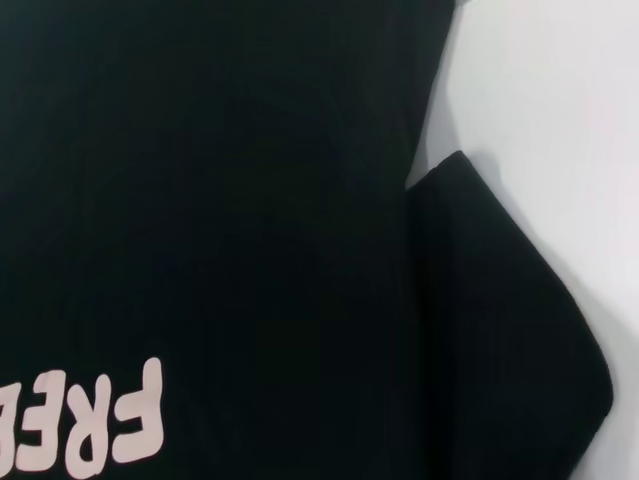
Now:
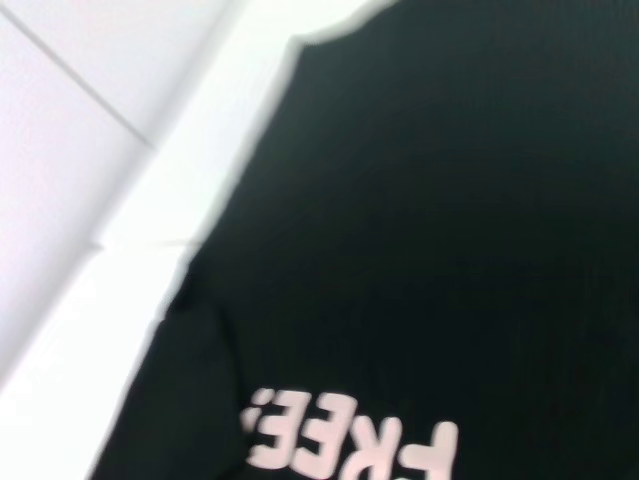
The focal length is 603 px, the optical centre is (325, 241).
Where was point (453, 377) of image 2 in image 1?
[150, 310]
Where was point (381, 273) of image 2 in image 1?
[68, 225]
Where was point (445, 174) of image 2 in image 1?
[110, 97]
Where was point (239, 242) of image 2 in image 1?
out of view
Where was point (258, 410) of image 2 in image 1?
out of view
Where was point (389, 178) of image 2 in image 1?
[59, 118]
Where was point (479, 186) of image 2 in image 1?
[143, 100]
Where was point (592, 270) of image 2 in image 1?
[251, 155]
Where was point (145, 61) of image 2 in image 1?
out of view
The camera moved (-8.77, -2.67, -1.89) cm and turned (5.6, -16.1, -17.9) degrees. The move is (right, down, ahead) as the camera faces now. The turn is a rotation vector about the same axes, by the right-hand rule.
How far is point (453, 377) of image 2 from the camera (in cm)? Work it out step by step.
Same point in image 1: (150, 310)
Lens distortion: small
Without the rotation = (150, 310) rotated by (-5.6, 16.1, 17.9) degrees = (299, 336)
Parallax in x = 299 - 453 = -154 px
Pixels from centre = 299 - 325 = -26 px
Depth = (focal length * move right - pixels from centre * move ahead) / parallax = (603 * (-8.77) - (-26) * (-1.89)) / (-154) = (-5288.31 - 49.14) / (-154) = -5337.45 / (-154) = 34.7 cm
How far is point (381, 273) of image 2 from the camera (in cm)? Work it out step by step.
Same point in image 1: (68, 225)
Lens distortion: small
Without the rotation = (68, 225) rotated by (-5.6, 16.1, 17.9) degrees = (256, 235)
Parallax in x = 256 - 381 = -125 px
Pixels from centre = 256 - 325 = -69 px
Depth = (focal length * move right - pixels from centre * move ahead) / parallax = (603 * (-8.77) - (-69) * (-1.89)) / (-125) = (-5288.31 - 130.41) / (-125) = -5418.72 / (-125) = 43.3 cm
